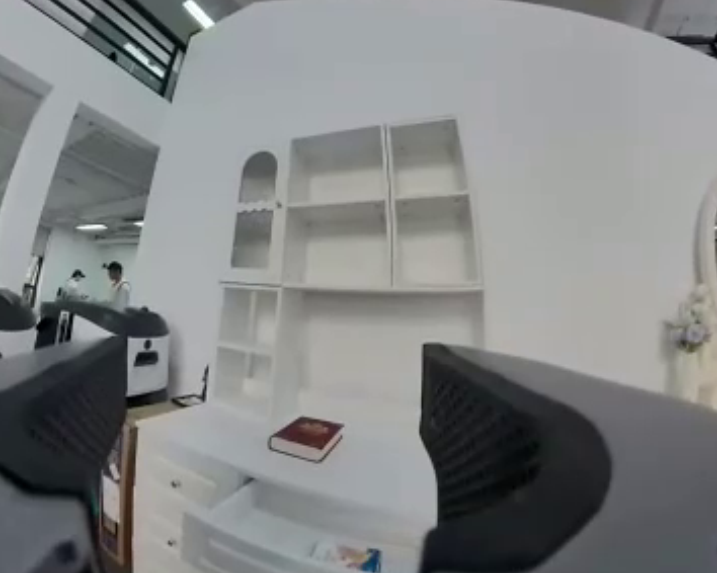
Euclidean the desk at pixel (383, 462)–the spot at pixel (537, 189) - 1.11 m
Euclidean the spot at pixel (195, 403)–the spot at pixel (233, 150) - 1.44 m
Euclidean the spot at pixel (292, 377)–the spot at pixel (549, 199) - 1.25 m
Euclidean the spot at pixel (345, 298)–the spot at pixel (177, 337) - 1.03 m
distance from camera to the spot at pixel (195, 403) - 1.30 m
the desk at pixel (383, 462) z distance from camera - 0.90 m
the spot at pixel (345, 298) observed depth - 1.38 m
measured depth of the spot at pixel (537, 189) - 1.18 m
